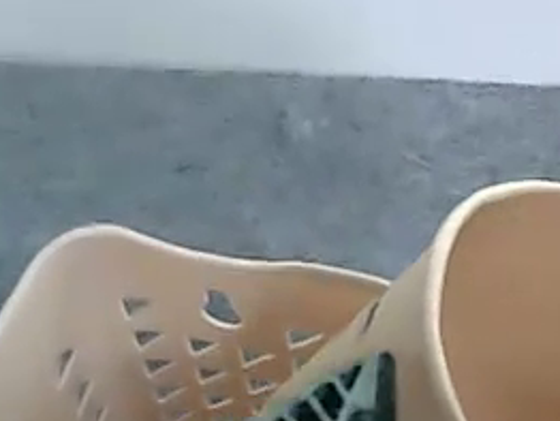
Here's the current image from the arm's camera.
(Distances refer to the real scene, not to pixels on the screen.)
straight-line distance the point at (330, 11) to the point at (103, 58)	12.7 centimeters.
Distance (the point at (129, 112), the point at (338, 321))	28.5 centimeters.
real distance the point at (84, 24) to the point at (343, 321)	31.9 centimeters.
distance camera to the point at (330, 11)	49.4 centimeters.
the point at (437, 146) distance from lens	48.2 centimeters.
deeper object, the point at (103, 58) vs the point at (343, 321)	The point at (103, 58).
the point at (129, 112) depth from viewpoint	51.5 centimeters.
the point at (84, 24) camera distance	52.6 centimeters.
